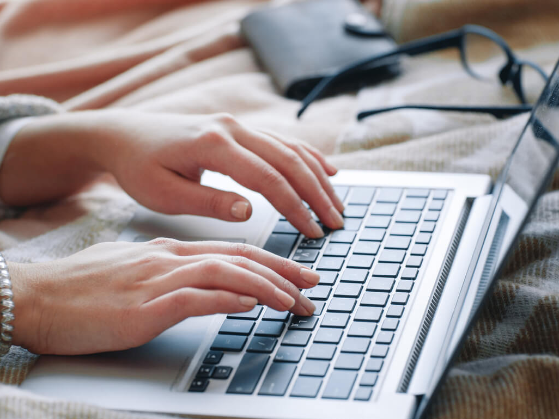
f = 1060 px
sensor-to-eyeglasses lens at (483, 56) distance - 89.9 centimeters
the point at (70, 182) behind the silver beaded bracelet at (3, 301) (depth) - 17.1 centimeters
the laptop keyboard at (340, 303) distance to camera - 59.8 centimeters
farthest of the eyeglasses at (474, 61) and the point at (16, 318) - the eyeglasses at (474, 61)
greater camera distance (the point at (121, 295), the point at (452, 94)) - the point at (452, 94)
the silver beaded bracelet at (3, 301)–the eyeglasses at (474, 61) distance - 48.7 centimeters
